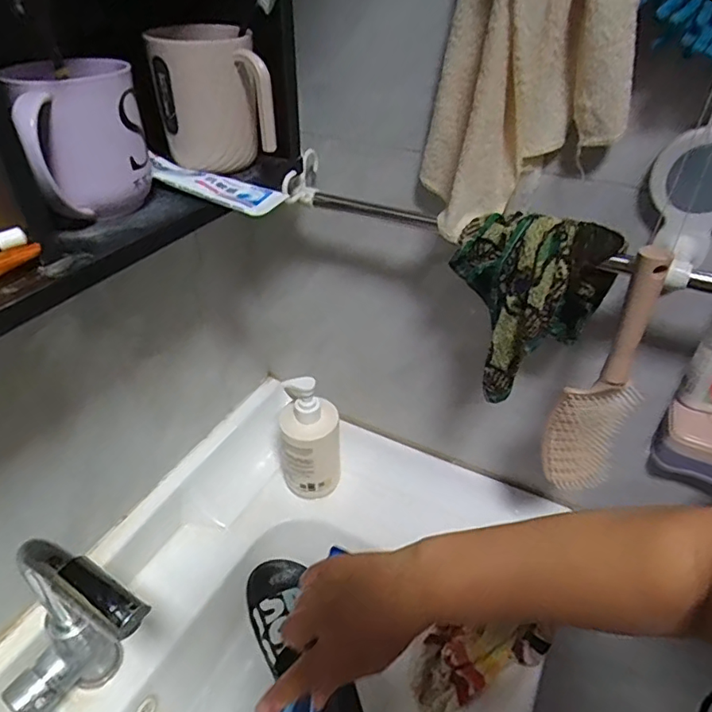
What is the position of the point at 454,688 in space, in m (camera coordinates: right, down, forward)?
(0.102, 0.346, 0.548)

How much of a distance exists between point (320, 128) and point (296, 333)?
0.952 ft

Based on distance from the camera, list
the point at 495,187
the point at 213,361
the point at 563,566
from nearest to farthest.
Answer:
1. the point at 563,566
2. the point at 495,187
3. the point at 213,361

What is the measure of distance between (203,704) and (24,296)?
1.870 ft

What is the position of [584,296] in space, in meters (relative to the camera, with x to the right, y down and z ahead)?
(0.200, -0.052, 0.463)

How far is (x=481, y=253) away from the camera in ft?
1.534

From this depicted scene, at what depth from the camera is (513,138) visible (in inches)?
16.94

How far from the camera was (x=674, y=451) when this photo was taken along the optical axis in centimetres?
55.2

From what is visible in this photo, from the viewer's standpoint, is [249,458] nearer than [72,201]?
No

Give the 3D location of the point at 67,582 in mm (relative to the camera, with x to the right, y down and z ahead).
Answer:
(-198, 156, 362)

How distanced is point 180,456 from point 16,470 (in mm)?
229

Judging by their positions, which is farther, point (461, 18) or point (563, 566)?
point (461, 18)

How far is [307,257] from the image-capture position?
687 millimetres

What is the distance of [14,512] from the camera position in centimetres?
49.6

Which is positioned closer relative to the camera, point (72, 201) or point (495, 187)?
point (72, 201)

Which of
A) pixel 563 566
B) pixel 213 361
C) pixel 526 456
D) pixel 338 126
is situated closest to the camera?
pixel 563 566

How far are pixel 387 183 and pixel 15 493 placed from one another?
46.9 cm

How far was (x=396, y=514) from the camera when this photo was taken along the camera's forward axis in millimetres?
709

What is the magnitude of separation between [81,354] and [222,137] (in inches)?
10.45

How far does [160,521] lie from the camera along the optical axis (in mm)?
650

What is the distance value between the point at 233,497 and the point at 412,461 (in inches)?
9.98

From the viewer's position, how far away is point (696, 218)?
422mm

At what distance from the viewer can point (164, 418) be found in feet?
2.252
